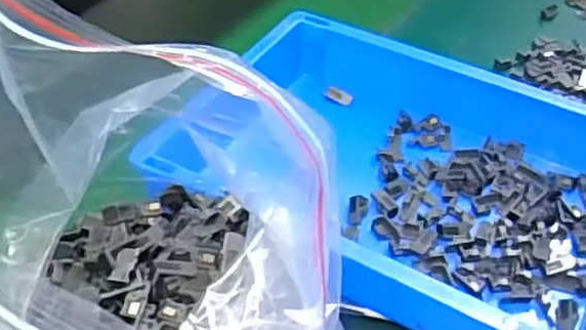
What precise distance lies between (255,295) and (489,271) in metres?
0.18

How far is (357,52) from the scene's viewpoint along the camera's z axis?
0.59m

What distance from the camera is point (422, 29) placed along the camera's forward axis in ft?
2.23

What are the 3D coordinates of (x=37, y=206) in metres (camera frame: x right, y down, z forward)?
(-0.121, 0.019, 0.351)

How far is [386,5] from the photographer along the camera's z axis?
0.72 meters

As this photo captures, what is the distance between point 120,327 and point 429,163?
0.27m

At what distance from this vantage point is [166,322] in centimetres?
34.2

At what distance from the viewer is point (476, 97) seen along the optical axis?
0.56 metres

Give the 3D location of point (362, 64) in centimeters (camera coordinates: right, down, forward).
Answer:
(6.0, -8.7, 58.8)

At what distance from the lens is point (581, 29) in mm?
677

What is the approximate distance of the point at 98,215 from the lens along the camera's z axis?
0.39 meters

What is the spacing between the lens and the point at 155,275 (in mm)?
355

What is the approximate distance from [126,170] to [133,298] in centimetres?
11.9

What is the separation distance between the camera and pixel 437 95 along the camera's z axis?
572 mm

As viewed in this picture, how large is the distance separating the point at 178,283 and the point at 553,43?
0.45 metres

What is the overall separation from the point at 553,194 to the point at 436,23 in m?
0.26

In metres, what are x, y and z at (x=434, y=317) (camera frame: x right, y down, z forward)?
(0.087, 0.093, 0.424)
